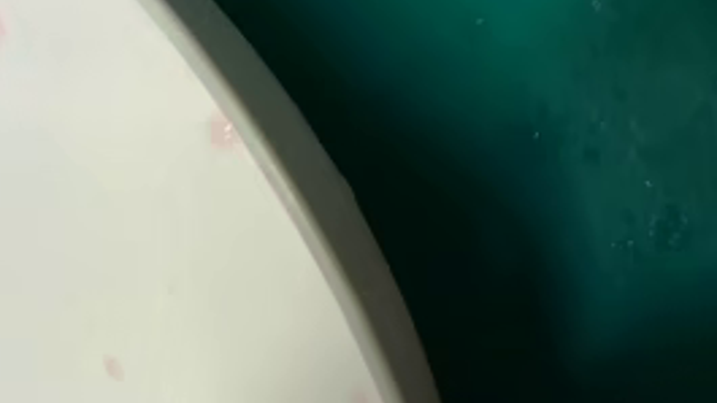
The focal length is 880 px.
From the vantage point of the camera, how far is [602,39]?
0.298 feet

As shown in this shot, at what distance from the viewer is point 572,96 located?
9.4 centimetres

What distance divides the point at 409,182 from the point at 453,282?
0.013 m

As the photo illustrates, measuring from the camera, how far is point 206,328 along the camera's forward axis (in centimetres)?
10.5

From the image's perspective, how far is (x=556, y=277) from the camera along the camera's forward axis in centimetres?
9.8

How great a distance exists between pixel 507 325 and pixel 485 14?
36 millimetres

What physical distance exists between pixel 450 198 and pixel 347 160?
1.4cm

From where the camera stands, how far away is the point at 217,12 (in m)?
0.102

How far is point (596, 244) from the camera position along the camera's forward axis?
0.095 m

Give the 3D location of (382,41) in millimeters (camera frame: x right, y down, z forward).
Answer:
(3, -18, 103)

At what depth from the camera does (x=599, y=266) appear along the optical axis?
95 mm

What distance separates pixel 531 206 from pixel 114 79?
49 millimetres

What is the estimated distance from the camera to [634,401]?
96 millimetres

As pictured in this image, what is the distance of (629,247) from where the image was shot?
0.306 ft

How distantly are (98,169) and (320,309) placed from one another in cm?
3.3

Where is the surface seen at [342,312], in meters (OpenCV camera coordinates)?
(-0.001, 0.012, 0.093)

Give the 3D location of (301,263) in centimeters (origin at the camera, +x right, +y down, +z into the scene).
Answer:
(-0.6, 0.7, 9.5)
